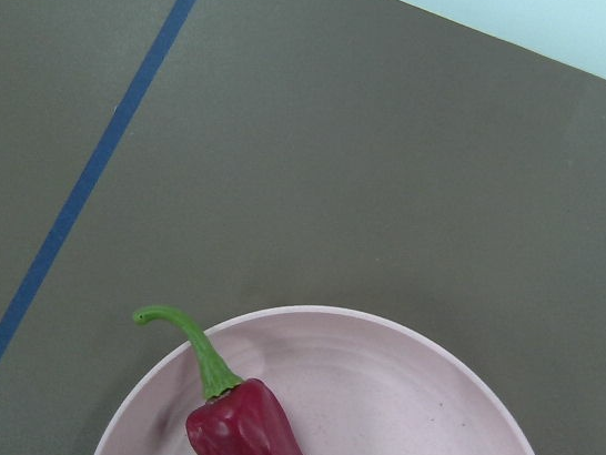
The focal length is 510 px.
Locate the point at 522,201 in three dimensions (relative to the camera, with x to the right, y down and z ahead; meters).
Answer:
(0.106, -0.013, 0.247)

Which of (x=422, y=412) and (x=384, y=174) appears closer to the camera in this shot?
(x=422, y=412)

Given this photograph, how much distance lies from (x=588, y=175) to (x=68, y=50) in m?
0.285

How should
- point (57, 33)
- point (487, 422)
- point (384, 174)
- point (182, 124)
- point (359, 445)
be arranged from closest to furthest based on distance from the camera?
1. point (487, 422)
2. point (359, 445)
3. point (384, 174)
4. point (182, 124)
5. point (57, 33)

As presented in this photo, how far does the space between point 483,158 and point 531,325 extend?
83mm

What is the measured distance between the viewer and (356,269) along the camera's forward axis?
9.95 inches

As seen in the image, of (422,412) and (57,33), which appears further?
(57,33)

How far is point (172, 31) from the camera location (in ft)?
0.946

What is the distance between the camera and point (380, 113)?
0.264 meters

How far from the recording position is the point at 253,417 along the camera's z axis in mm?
207

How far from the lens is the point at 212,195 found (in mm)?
270

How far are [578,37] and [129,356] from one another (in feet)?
0.920

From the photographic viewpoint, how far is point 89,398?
0.262 metres

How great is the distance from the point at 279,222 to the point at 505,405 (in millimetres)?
137

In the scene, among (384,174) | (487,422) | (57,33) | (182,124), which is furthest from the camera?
(57,33)

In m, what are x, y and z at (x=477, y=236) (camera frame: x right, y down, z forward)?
(0.084, 0.005, 0.247)

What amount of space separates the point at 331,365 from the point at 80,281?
13.9cm

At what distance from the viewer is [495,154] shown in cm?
25.2

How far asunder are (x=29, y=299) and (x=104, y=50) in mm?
143

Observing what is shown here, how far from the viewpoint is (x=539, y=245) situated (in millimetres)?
242

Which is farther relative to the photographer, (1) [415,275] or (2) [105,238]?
(2) [105,238]

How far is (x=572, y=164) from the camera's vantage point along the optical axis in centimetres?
24.6

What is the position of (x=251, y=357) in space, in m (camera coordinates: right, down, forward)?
(-0.024, 0.062, 0.243)
